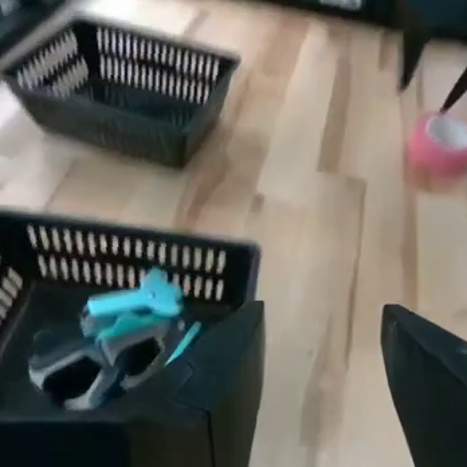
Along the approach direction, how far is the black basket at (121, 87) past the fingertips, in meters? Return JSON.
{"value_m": 0.331}
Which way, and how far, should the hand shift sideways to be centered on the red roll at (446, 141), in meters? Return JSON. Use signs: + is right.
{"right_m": 0.139}
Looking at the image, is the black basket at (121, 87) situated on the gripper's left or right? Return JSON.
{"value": "left"}
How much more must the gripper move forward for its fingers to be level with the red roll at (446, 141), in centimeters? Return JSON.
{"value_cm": 31.5}
